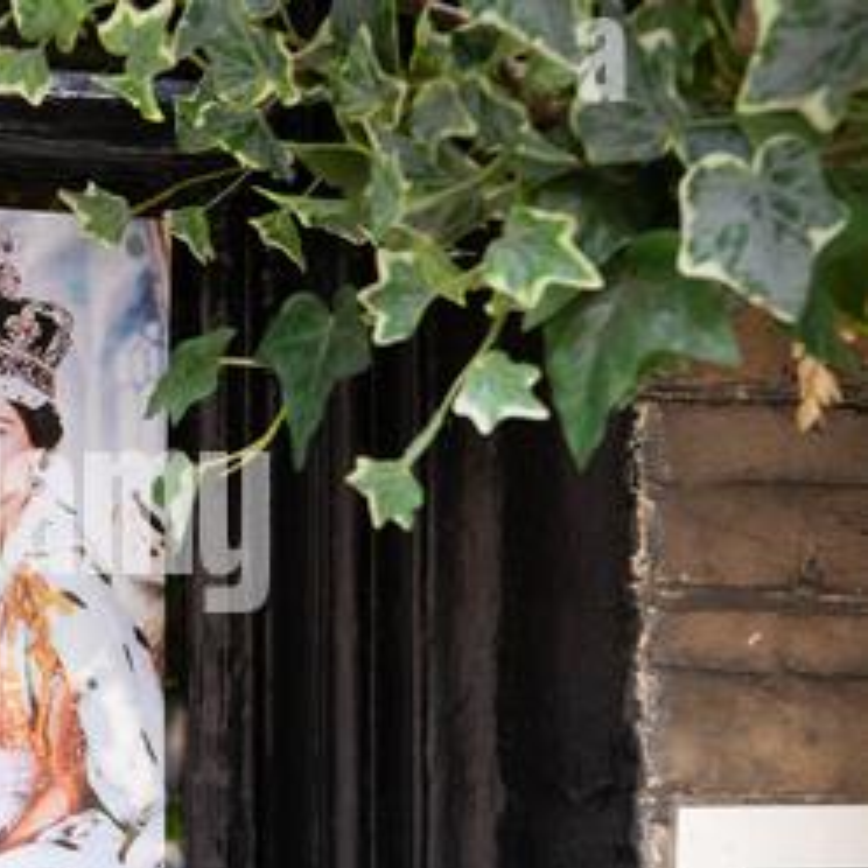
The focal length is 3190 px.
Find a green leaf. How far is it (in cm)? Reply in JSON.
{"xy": [631, 337], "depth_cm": 138.7}
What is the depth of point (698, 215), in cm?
134.4
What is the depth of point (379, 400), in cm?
178.8
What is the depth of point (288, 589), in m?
1.806
